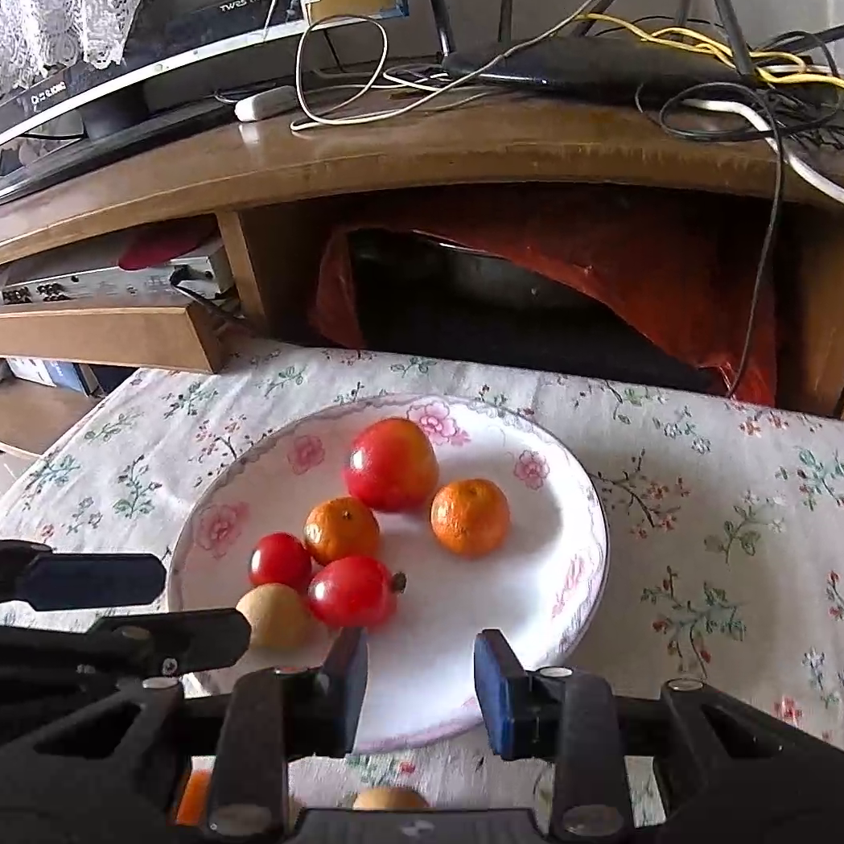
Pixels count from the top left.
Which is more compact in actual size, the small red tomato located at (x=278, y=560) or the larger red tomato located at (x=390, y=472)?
small red tomato
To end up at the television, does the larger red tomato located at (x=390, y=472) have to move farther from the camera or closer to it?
farther
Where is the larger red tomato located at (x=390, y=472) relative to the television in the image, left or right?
right
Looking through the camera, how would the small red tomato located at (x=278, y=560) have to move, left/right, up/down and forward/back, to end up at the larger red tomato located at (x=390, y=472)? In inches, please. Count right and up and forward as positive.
[1.8, 1.5, 0.6]
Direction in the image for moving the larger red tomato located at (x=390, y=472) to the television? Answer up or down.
up
